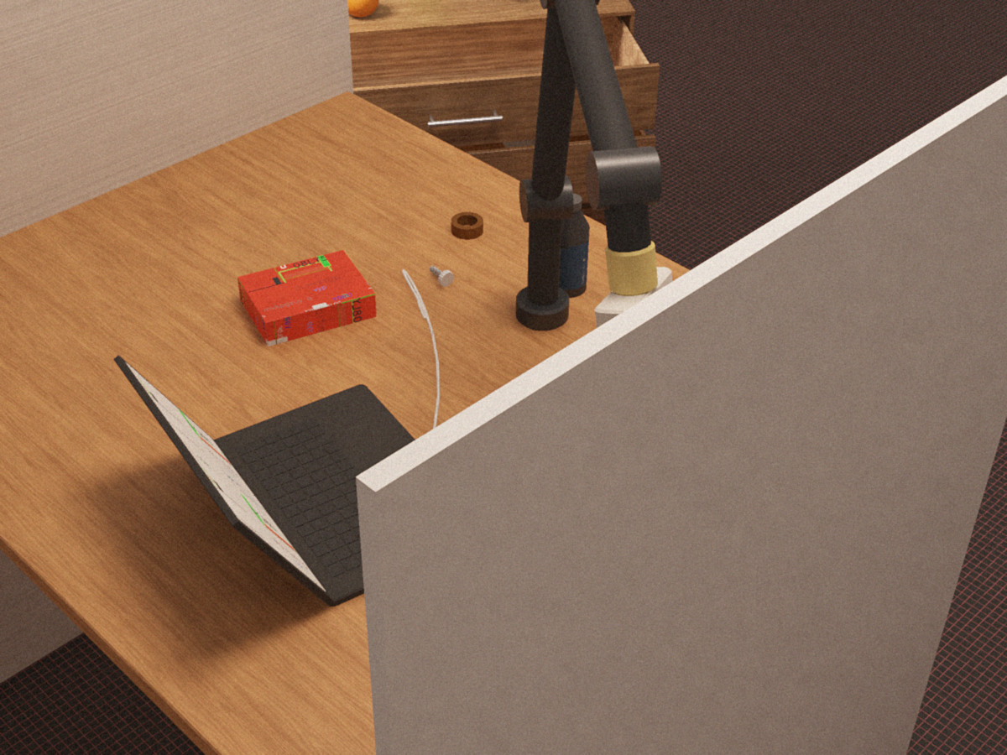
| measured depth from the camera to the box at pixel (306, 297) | 7 ft |
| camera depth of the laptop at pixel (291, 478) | 6 ft |
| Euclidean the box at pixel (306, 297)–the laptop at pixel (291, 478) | 1 ft |
